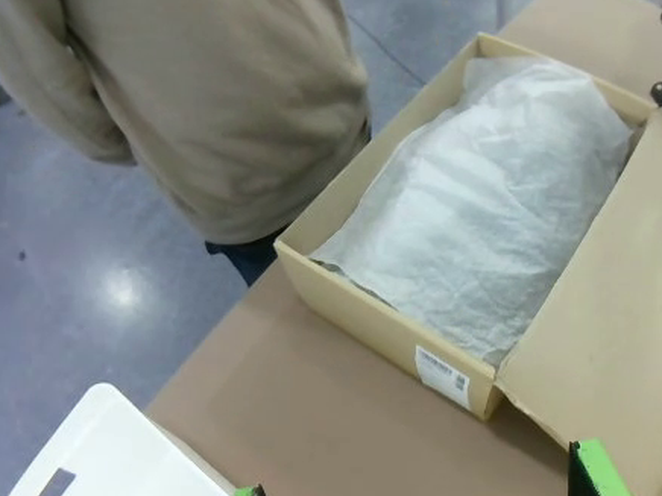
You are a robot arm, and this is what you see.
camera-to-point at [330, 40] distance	25.2 inches
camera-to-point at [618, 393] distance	15.2 inches
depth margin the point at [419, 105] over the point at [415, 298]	4.3 inches
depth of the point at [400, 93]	76.6 inches
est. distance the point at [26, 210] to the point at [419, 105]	86.3 inches
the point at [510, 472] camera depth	17.0 inches
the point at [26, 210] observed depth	86.1 inches
